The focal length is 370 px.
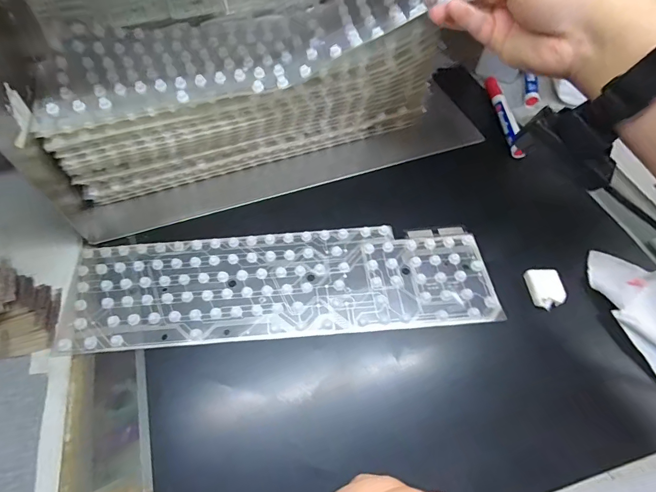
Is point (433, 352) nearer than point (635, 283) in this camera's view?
Yes

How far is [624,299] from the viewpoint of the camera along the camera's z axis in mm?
353

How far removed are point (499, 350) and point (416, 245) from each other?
0.119 metres

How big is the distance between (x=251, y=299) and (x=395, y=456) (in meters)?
0.174

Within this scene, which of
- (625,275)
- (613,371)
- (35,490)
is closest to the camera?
(35,490)

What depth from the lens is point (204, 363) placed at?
310 millimetres

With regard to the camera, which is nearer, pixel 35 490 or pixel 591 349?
pixel 35 490

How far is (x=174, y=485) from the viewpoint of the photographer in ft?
0.868

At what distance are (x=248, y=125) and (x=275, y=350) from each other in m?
0.233

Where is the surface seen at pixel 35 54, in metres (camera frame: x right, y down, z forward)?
(-0.292, -0.190, 0.342)

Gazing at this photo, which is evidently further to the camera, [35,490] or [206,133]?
[206,133]

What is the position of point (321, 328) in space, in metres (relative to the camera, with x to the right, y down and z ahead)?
(-0.007, 0.073, 0.330)

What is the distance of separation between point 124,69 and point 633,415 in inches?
21.23

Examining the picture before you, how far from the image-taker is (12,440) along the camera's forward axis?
271 millimetres

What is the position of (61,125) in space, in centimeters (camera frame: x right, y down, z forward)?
(-24.6, -11.1, 31.8)

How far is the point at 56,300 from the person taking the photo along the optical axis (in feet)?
1.114

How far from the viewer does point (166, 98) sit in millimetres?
346

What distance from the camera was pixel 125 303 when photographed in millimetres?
337

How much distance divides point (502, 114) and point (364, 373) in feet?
1.227

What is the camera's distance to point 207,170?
41.5 cm

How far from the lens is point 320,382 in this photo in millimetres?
306

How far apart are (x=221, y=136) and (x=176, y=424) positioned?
0.909 feet

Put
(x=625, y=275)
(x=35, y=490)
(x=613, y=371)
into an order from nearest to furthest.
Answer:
(x=35, y=490) → (x=613, y=371) → (x=625, y=275)
